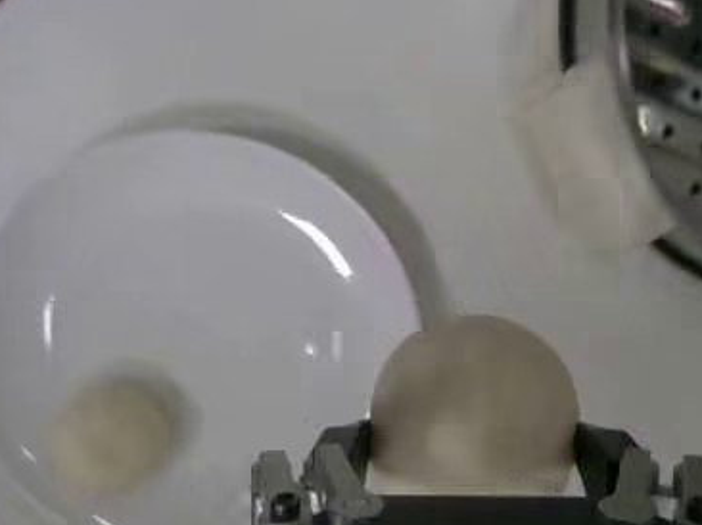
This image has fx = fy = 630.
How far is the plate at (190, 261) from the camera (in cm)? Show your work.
True size ≈ 32.8 cm
Edge pixels: (23, 487), (319, 173)
Apparent size = sqrt((319 - 23)^2 + (487 - 173)^2) = 432 px
Distance from the camera = focal length * true size / apparent size = 630 * 32.8 / 432 = 47.8 cm
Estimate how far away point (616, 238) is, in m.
0.29
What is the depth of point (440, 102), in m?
0.46
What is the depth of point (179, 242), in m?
0.45
